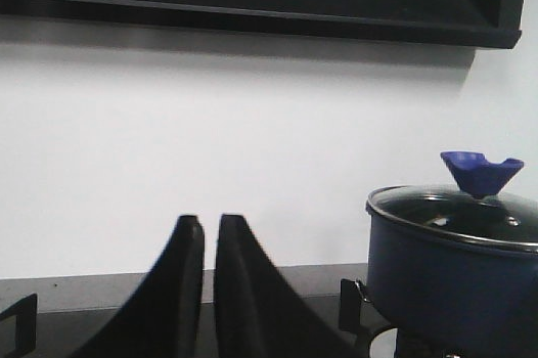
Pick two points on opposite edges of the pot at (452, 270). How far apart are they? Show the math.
Physical size ~ 15.1 cm
Edge pixels: (452, 152), (452, 352)
Size in pixels = 352 - 152 = 200 px
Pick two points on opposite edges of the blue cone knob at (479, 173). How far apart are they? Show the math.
Physical size ~ 3.6 cm
Edge pixels: (476, 198), (483, 154)
Size in pixels = sqrt((483 - 476)**2 + (198 - 154)**2) = 45 px
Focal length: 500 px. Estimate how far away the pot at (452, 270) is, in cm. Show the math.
Depth = focal length * physical size / size in pixels = 500 * 15.1 / 200 = 37.8 cm
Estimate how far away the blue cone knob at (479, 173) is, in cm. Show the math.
Depth = focal length * physical size / size in pixels = 500 * 3.6 / 45 = 40.0 cm
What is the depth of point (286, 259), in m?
0.677
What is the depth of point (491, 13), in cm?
63.8
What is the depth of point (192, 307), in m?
0.076
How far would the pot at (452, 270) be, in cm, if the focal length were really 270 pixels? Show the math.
Depth = focal length * physical size / size in pixels = 270 * 15.1 / 200 = 20.4 cm
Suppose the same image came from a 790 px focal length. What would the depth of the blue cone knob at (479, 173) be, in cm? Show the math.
Depth = focal length * physical size / size in pixels = 790 * 3.6 / 45 = 63.2 cm
